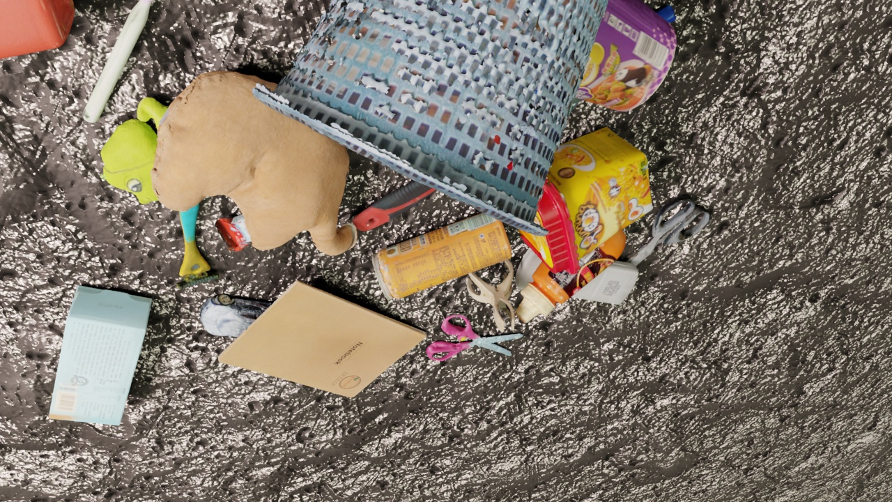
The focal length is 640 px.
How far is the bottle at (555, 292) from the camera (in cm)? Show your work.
Opposite edges: (516, 314), (624, 232)
True size parallel to the image plane ≈ 15.3 cm
Apparent size = √((624 - 516)² + (314 - 232)²) = 136 px
Distance = focal length · true size / apparent size = 640 · 15.3 / 136 = 72.0 cm
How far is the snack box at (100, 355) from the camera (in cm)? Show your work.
Opposite edges: (112, 290), (83, 422)
True size parallel to the image plane ≈ 15.0 cm
Apparent size = √((112 - 83)² + (422 - 290)²) = 135 px
Distance = focal length · true size / apparent size = 640 · 15.0 / 135 = 71.1 cm
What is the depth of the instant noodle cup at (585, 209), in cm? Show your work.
Opposite edges: (526, 244), (640, 150)
True size parallel to the image plane ≈ 15.1 cm
Apparent size = √((640 - 526)² + (244 - 150)²) = 148 px
Distance = focal length · true size / apparent size = 640 · 15.1 / 148 = 65.3 cm
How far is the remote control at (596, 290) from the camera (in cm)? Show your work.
Opposite edges: (518, 268), (635, 285)
True size parallel to the image plane ≈ 14.4 cm
Apparent size = √((635 - 518)² + (285 - 268)²) = 118 px
Distance = focal length · true size / apparent size = 640 · 14.4 / 118 = 78.1 cm
